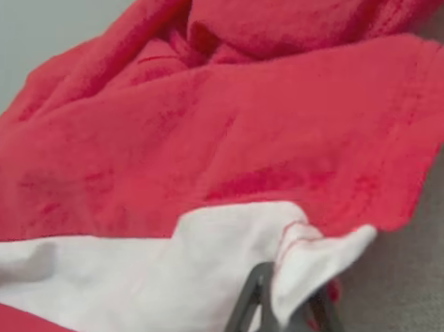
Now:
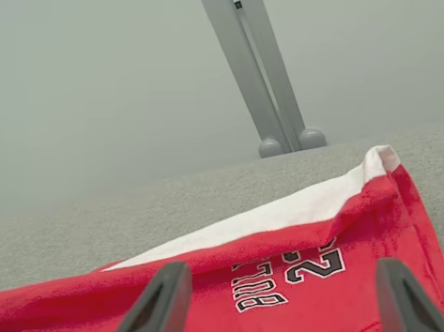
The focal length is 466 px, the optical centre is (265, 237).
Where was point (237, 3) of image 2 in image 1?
out of view
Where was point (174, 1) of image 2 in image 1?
out of view
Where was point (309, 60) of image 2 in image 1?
out of view
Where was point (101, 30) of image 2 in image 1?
out of view
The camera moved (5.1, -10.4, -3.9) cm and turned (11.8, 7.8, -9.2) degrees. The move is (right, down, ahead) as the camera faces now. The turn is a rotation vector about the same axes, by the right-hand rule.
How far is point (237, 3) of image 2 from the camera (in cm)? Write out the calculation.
Match in image 1: out of view, so can't triangulate
Estimated depth ≈ 61.8 cm
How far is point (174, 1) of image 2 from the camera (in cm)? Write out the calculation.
Match in image 1: out of view, so can't triangulate
Estimated depth ≈ 63.1 cm
